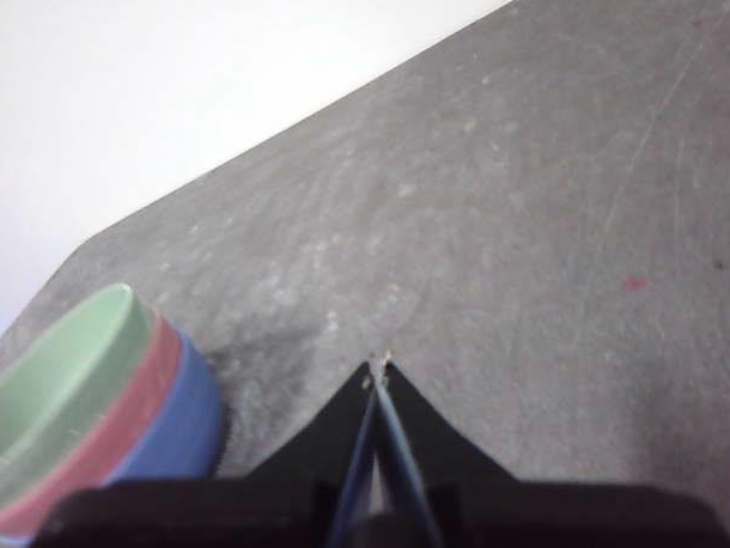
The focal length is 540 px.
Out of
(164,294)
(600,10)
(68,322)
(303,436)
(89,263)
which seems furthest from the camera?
(89,263)

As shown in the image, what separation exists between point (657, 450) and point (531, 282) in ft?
0.385

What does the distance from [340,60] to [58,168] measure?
522 mm

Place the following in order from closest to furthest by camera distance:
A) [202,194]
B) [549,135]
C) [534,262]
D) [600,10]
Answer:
[534,262] → [549,135] → [600,10] → [202,194]

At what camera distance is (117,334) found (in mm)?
290

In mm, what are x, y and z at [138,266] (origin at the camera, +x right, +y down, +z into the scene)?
(-304, -11, 733)

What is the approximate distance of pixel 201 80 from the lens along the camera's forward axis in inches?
30.87

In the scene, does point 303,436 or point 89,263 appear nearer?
point 303,436

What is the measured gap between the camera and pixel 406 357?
321mm

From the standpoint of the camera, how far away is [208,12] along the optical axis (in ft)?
2.367

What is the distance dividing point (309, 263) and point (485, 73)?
0.270 meters

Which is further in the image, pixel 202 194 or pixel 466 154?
pixel 202 194

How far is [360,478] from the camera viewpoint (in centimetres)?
9.9

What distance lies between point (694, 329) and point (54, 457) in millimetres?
301

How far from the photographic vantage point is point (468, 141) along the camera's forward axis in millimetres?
464

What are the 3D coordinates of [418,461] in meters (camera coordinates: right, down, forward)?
(0.008, 0.029, 0.084)

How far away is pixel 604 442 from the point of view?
0.725 feet

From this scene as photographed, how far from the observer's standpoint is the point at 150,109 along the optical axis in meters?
0.825

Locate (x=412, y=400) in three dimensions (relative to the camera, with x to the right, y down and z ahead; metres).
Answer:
(0.009, 0.025, 0.106)

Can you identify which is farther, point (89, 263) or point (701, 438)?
point (89, 263)

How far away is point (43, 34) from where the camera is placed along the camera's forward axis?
76.6 cm

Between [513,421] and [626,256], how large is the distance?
10.7cm

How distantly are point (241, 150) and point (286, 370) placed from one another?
557mm
